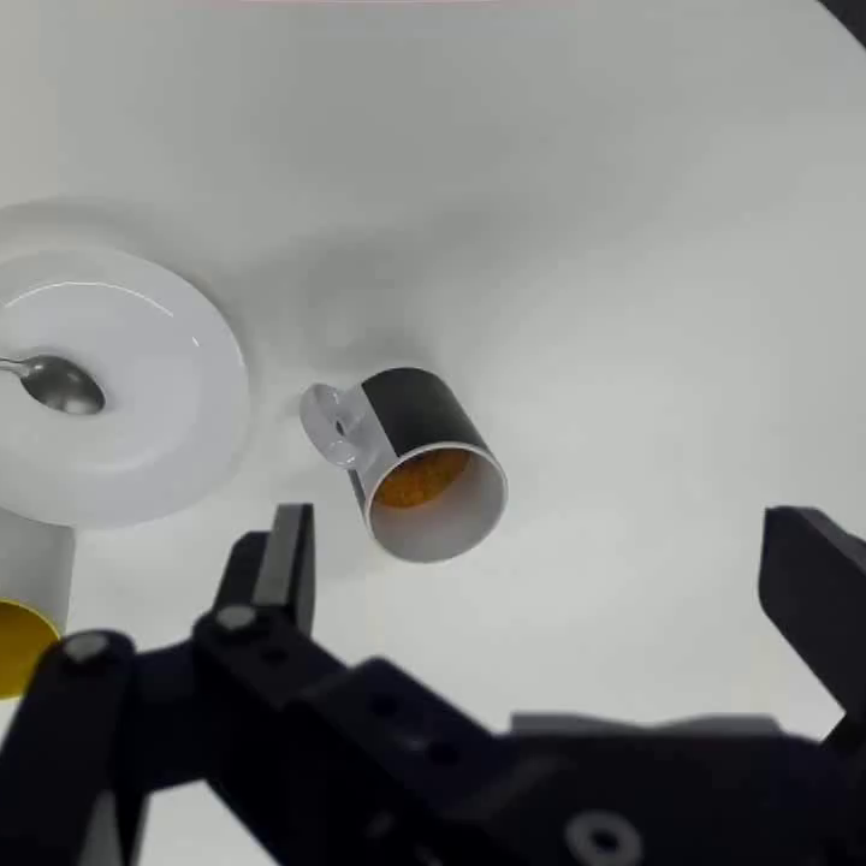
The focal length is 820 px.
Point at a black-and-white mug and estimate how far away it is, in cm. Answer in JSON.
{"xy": [414, 410], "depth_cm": 49.6}
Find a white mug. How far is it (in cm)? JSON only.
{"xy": [5, 561], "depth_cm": 48.3}
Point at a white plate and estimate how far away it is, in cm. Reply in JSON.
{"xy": [144, 463], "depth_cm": 53.7}
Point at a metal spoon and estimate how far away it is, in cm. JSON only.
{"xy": [59, 384], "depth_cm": 48.8}
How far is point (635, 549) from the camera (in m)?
0.694
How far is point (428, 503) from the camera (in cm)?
55.1
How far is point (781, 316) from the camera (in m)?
0.596
